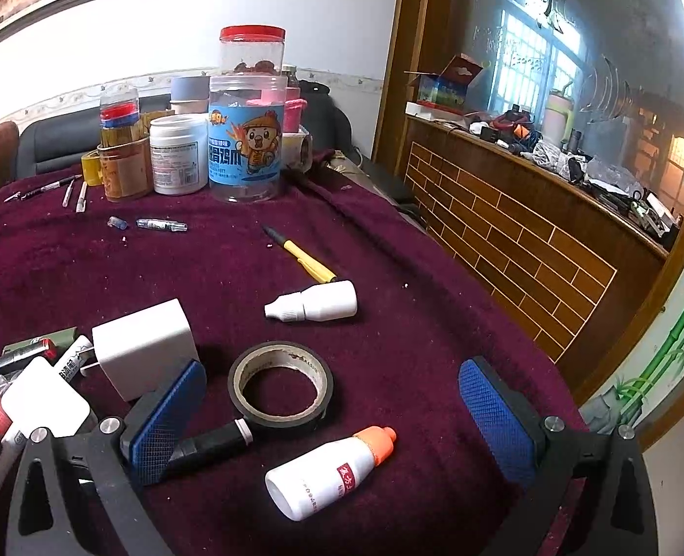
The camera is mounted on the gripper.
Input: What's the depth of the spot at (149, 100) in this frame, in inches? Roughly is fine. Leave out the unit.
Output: 40
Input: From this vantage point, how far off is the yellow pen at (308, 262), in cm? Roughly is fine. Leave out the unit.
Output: 26
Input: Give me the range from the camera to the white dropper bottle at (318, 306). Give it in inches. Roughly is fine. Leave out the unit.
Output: 8
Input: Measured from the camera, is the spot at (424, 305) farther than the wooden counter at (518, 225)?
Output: no
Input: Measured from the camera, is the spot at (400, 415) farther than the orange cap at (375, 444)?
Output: yes
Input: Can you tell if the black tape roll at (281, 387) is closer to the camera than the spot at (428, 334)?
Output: yes
